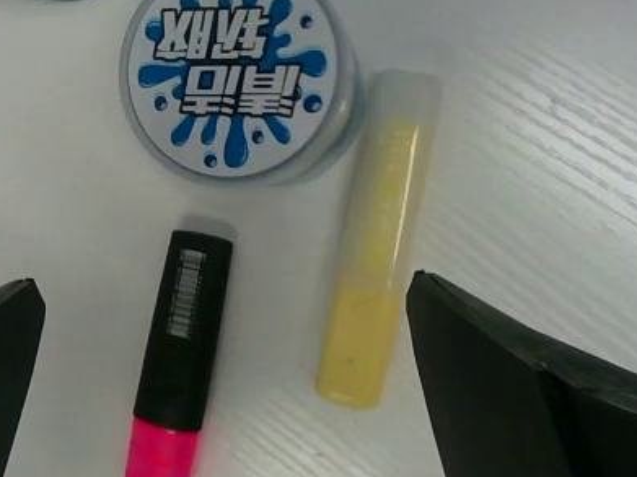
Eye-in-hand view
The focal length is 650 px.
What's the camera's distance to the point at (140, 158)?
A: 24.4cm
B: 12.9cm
A

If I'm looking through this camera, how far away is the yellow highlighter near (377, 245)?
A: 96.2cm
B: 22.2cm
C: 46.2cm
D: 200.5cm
B

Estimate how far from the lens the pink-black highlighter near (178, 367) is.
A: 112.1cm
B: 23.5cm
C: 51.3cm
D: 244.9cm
B

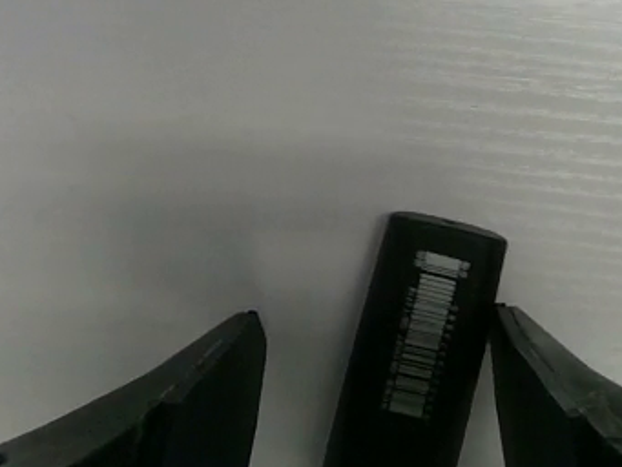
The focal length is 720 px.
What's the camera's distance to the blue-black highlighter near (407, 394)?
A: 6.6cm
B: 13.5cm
B

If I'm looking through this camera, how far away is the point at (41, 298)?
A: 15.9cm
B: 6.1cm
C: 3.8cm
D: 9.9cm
A

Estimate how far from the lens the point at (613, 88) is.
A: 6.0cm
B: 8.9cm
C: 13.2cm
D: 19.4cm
C

